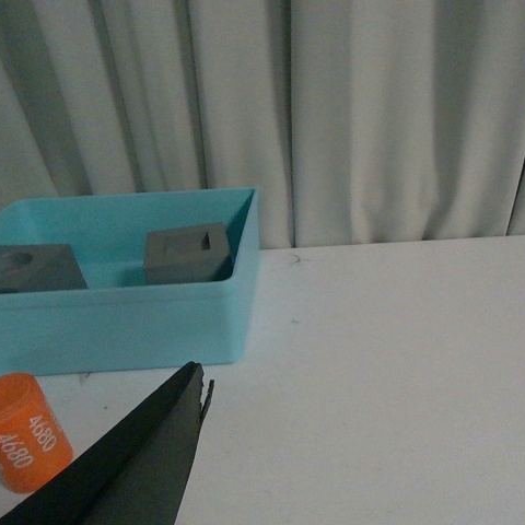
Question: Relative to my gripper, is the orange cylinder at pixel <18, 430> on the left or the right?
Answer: Left.

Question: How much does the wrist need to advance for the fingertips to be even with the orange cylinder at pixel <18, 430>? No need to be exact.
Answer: Approx. 5 inches.

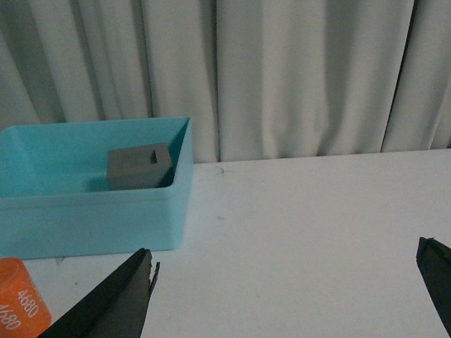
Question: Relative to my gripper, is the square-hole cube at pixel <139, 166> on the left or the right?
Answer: Left.

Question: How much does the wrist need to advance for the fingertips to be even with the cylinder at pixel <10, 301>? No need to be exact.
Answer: Approx. 5 inches.

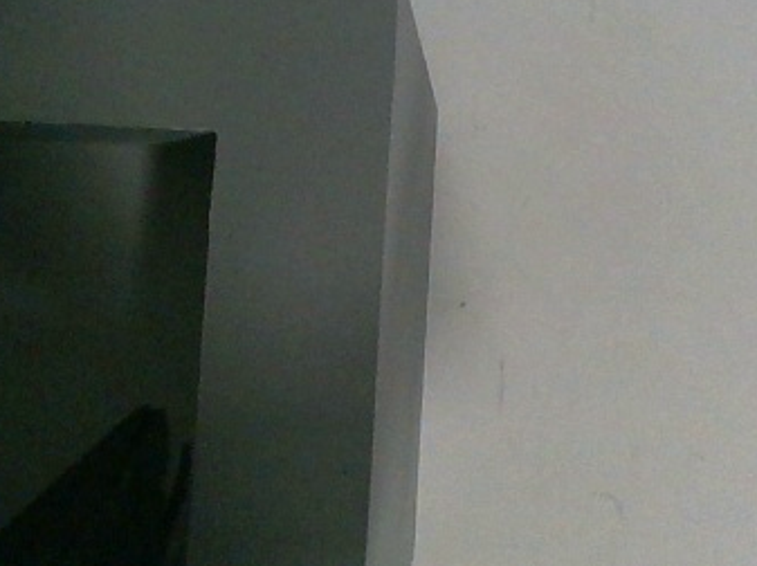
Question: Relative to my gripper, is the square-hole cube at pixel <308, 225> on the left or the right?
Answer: Left.

